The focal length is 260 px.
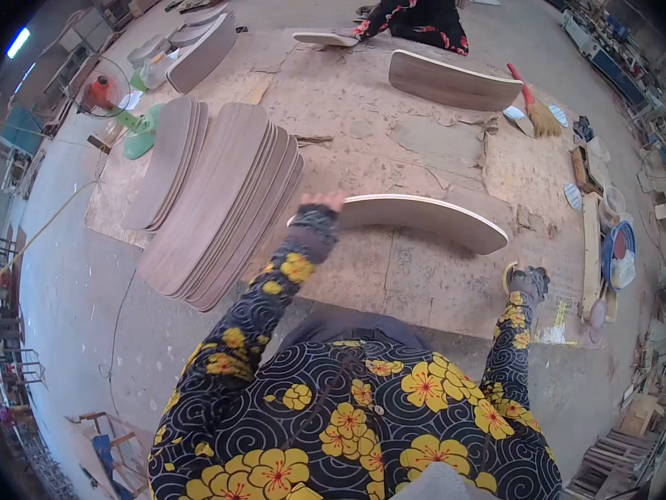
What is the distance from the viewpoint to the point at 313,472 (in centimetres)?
14.8

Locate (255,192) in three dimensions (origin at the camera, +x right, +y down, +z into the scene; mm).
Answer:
(-206, -153, 647)

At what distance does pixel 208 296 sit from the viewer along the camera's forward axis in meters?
0.596

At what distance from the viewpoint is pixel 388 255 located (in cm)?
68.4

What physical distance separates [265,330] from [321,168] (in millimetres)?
508

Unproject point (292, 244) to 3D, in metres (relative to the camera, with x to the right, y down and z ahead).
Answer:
(-0.076, -0.011, 0.479)

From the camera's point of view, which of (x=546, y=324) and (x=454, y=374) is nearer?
(x=454, y=374)

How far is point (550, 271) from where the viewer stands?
0.636 meters

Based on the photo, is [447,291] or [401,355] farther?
[447,291]

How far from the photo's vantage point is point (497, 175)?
70.5 cm

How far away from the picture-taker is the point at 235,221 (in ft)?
2.040

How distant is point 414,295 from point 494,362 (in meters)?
0.292

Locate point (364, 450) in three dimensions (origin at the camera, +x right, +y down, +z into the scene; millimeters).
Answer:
(27, 174, 172)

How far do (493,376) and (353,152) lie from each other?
69.3 cm

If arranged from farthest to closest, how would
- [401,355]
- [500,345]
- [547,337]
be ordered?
[547,337] → [500,345] → [401,355]

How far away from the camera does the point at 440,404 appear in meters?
0.224

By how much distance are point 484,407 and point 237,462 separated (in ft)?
0.876

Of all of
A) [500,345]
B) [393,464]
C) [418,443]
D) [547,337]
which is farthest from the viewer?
[547,337]

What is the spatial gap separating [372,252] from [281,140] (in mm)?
389

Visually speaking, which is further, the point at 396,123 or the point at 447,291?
the point at 396,123

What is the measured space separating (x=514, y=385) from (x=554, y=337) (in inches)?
19.87

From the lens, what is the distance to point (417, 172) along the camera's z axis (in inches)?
28.42

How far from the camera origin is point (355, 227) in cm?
70.2
